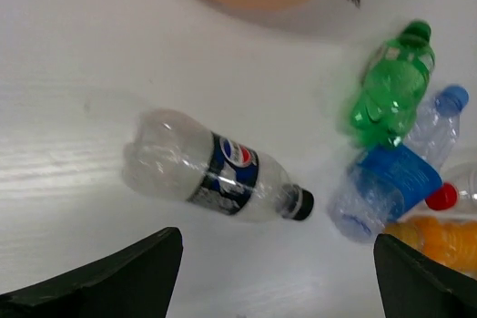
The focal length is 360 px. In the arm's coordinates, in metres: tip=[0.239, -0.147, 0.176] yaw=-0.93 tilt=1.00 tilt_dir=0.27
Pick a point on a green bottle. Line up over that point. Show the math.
Green bottle: pixel (392, 85)
Spot straight below the gripper: (185, 221)
Offset right in the picture ≈ 0.171 m
Offset up in the picture ≈ 0.123 m
Picture right, in the arm's axes = (cos(yaw), sin(yaw)) = (cos(-0.93), sin(-0.93)) = (0.598, -0.802)
Picture up, in the arm's axes = (-sin(yaw), cos(yaw)) = (0.802, 0.598)
Move = offset right × picture right + offset up × picture up = 0.171 × (0.598, -0.802) + 0.123 × (0.802, 0.598) = (0.201, -0.064) m
Target = tip + move = (0.239, -0.147) + (0.201, -0.064) = (0.440, -0.211) m
Length of the move = √(0.201² + (-0.064)²) = 0.211 m
Lined up to begin with (within 0.02 m)? 0.211 ≥ 0.02, so no
